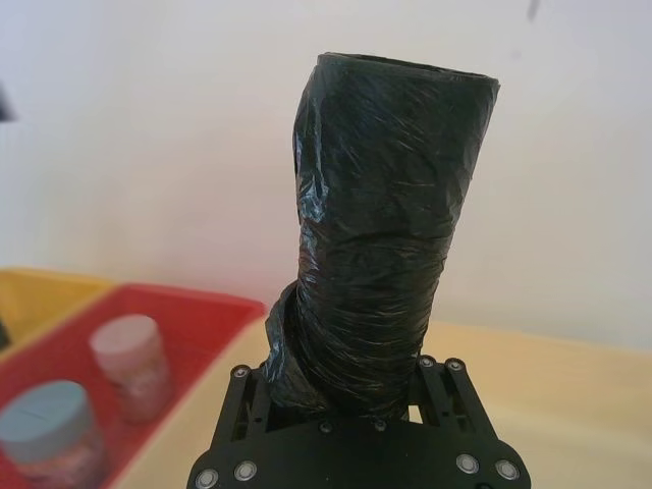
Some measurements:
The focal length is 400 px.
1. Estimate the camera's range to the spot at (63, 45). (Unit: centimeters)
Roughly 38.8 centimeters
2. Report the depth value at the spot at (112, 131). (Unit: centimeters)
Roughly 40.9 centimeters
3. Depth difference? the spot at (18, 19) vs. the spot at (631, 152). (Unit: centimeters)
Roughly 11.0 centimeters
